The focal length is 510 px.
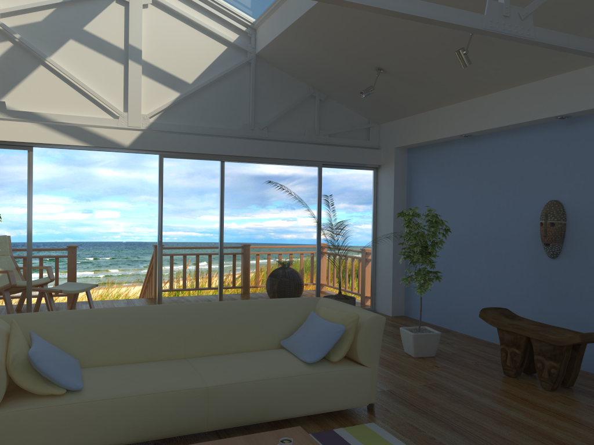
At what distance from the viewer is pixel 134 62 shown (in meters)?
5.66

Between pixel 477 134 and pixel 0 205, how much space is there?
504cm

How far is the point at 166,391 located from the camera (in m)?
2.80

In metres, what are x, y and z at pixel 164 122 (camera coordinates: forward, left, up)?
(5.87, 1.51, 1.14)

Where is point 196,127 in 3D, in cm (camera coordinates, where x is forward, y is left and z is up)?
(596, 117, 110)

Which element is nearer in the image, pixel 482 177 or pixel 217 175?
pixel 482 177

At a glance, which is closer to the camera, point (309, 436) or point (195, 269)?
point (309, 436)

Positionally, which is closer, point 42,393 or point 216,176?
point 42,393

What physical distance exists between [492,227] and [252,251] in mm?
2765

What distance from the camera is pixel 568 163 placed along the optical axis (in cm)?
458

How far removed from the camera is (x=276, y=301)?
3923mm

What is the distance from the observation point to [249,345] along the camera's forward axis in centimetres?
365

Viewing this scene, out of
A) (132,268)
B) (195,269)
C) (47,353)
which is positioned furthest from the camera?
(132,268)

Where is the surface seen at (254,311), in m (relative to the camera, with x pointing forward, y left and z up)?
(3.76, 0.31, -0.65)

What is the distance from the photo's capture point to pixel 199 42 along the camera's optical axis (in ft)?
19.7

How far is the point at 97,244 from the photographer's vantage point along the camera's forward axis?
463 inches

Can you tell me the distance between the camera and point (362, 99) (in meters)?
6.42

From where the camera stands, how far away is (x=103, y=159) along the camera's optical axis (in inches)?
463

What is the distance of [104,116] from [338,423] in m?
4.13

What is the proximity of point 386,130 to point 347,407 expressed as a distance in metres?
4.40

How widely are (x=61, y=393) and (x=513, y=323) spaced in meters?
3.38

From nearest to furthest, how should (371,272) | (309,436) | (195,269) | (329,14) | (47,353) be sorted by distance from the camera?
(309,436), (47,353), (329,14), (195,269), (371,272)

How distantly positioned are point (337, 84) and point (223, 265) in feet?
8.50
